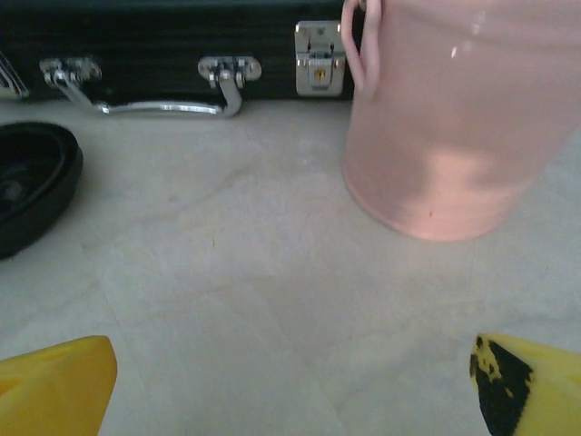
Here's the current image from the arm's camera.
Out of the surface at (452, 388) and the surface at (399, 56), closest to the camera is the surface at (399, 56).
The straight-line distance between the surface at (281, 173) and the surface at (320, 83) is 6 cm.
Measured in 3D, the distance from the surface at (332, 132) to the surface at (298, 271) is 9 cm.
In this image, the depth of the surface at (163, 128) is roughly 22 cm.
